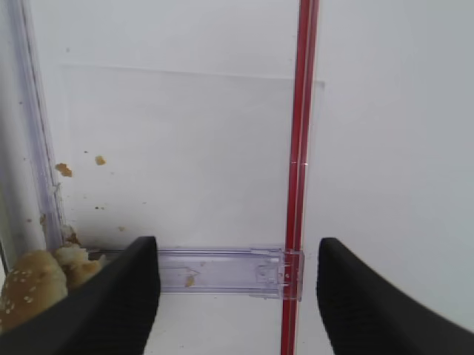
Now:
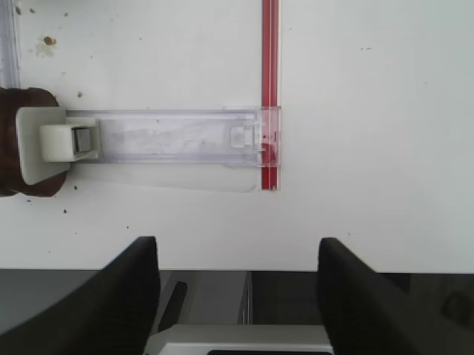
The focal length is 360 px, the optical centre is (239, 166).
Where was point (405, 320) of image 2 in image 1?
on the gripper
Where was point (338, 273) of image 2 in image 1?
on the gripper
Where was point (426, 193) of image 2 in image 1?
out of view
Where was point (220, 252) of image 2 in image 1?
out of view
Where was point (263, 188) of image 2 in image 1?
out of view
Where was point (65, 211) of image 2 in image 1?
out of view
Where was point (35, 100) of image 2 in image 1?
out of view
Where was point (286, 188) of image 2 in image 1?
out of view
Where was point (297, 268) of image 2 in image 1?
out of view
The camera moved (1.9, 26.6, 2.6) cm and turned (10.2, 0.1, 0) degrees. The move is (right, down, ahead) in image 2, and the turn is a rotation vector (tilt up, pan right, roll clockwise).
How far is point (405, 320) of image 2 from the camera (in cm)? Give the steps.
In image 1: it moves with the camera, so can't triangulate
Depth by eye ≈ 7.2 cm
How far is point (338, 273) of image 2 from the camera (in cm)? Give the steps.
In image 1: it moves with the camera, so can't triangulate
Depth by eye ≈ 9.8 cm
